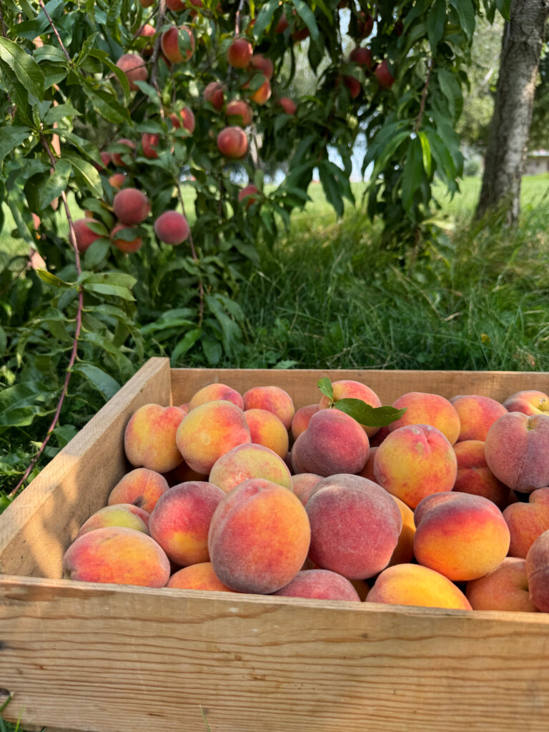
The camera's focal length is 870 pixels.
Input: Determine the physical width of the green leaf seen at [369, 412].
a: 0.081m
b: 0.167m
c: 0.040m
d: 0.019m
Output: d: 0.019m
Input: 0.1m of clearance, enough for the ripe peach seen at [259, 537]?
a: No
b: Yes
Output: b: Yes
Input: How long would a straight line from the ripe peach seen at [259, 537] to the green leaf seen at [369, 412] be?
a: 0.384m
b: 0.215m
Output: b: 0.215m
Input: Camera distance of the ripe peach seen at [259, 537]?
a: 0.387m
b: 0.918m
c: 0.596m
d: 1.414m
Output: c: 0.596m
